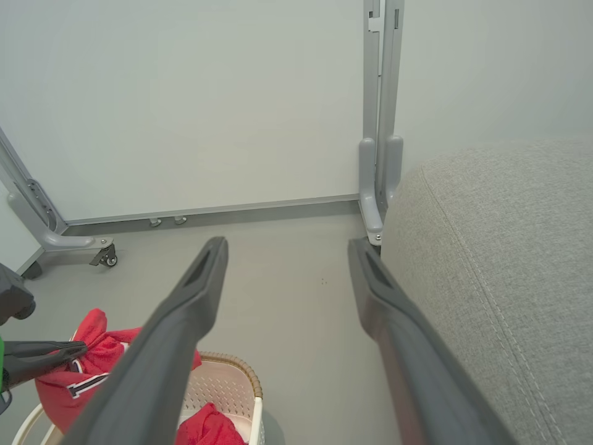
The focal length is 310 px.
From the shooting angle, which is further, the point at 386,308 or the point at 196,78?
the point at 196,78

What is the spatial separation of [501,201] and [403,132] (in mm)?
482

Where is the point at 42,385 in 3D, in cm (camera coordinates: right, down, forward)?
(-25.1, 16.3, 27.5)

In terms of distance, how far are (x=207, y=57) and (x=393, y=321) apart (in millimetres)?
733

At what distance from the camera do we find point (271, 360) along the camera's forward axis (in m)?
0.568

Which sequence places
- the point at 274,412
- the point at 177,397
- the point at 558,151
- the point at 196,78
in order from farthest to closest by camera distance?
the point at 196,78, the point at 274,412, the point at 558,151, the point at 177,397

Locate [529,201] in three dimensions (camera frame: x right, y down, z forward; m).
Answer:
(0.224, -0.021, 0.299)

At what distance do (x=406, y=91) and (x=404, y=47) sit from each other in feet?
0.303

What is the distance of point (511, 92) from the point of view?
26.94 inches

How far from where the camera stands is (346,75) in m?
0.680

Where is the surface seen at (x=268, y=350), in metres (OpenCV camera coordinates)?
(-0.054, 0.249, 0.586)

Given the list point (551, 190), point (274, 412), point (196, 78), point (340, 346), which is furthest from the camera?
point (196, 78)

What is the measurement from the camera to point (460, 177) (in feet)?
1.212

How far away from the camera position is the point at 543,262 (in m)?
0.244

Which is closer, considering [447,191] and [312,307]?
[447,191]

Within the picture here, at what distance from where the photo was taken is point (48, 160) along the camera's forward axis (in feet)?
2.600

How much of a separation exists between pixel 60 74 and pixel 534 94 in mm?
1091

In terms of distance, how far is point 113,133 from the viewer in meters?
0.751

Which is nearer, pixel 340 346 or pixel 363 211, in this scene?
pixel 340 346

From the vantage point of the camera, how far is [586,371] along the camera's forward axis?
182mm

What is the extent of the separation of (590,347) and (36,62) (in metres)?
1.022

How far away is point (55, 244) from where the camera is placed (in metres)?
0.798

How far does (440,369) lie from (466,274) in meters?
0.243
